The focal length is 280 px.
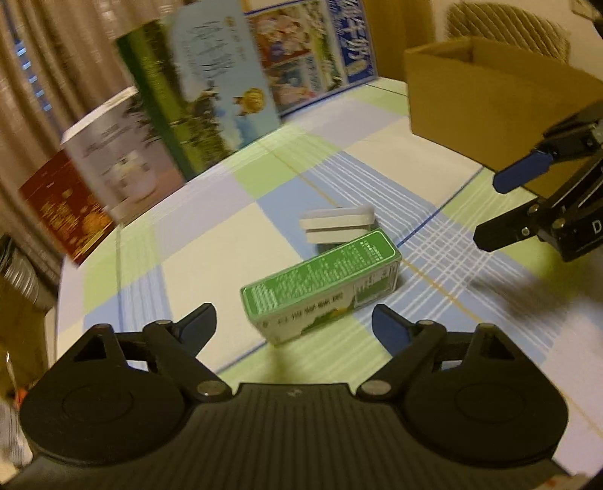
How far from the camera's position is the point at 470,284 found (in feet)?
0.671

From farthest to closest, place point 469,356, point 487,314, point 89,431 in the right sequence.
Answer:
point 487,314 > point 469,356 > point 89,431

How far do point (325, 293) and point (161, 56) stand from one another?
1.247 feet

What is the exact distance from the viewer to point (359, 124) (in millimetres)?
426

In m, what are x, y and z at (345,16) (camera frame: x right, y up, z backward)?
(0.104, 0.454, -0.435)

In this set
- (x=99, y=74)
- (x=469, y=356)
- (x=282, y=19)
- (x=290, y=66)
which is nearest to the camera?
(x=469, y=356)

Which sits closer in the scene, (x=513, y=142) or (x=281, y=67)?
(x=513, y=142)

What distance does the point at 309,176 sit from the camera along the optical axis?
1.187 feet

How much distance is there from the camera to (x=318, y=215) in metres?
0.230

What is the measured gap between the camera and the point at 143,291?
0.981 ft

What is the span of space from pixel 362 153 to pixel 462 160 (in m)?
0.138

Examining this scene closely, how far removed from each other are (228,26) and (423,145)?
13.45 inches

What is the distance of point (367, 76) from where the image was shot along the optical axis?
0.546 metres

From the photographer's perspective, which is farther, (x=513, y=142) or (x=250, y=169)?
(x=250, y=169)

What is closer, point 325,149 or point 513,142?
point 513,142

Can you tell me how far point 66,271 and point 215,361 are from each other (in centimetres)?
37.2

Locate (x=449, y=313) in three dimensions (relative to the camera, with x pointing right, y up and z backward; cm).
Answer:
(12.4, -5.9, -19.5)

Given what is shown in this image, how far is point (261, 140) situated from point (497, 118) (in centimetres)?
37.4

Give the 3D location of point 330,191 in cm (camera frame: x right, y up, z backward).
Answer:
(4.3, 5.6, -33.0)

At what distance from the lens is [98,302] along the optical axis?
0.304 metres

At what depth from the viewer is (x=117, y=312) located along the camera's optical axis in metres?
0.286

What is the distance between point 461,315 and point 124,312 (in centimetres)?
34.8

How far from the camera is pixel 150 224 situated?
39.1 centimetres
